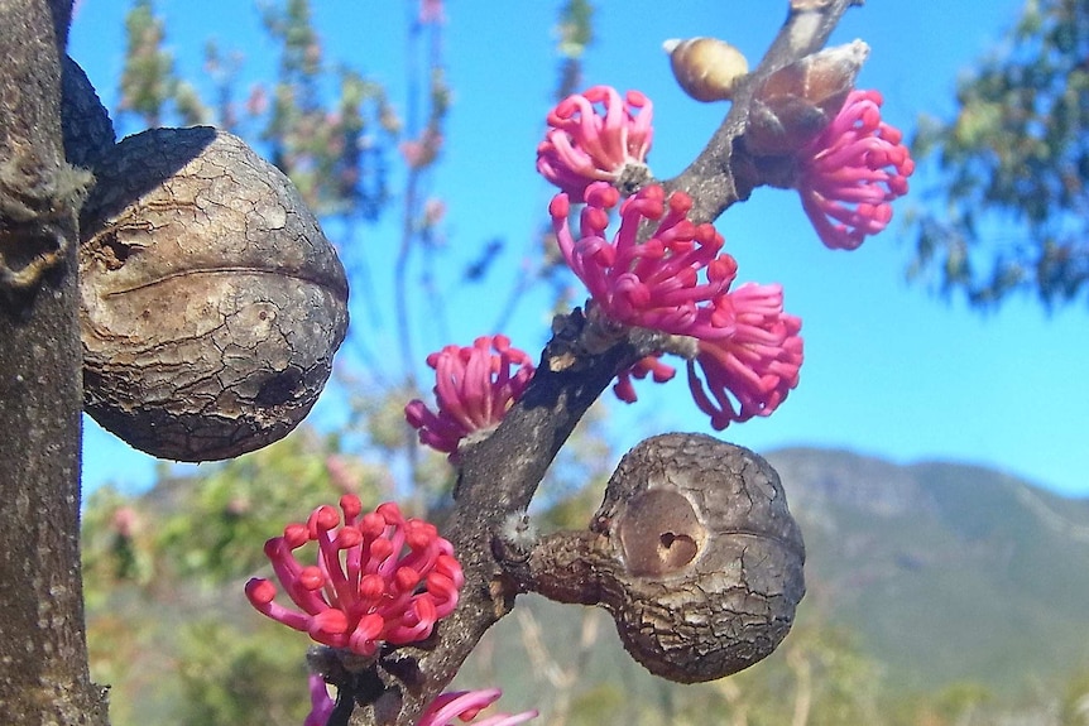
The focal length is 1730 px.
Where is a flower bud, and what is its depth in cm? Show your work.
Location: (802, 99)
Endpoints: (748, 148), (864, 43)
Size in pixels = sqrt((864 - 748)^2 + (148 - 43)^2) = 156 px
True size: about 1.5 cm
Distance from the camera = focal length * true size / size in pixels = 1730 * 1.5 / 156 = 16.6 cm
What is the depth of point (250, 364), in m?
0.14
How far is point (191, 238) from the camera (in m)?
0.14
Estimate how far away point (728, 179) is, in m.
0.17
